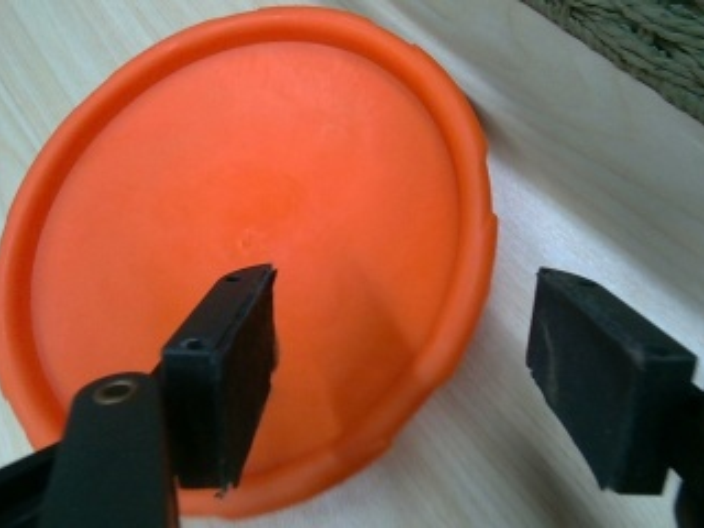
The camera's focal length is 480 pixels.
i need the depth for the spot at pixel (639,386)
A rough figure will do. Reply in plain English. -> The spot at pixel (639,386) has a depth from the camera of 7 cm.
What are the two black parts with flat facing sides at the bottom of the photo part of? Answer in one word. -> Gripper
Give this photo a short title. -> Open gripper above an orange disc
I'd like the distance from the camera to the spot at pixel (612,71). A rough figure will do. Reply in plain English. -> The depth of the spot at pixel (612,71) is 14 cm.
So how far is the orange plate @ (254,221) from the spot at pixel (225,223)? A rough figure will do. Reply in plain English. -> The spot at pixel (225,223) lies at a distance from the orange plate @ (254,221) of about 1 cm.
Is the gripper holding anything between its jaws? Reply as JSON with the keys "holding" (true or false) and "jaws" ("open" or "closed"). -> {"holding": false, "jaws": "open"}
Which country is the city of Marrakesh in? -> Morocco
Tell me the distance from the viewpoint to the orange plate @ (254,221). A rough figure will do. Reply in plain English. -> Looking through the camera, the orange plate @ (254,221) is about 15 cm away.
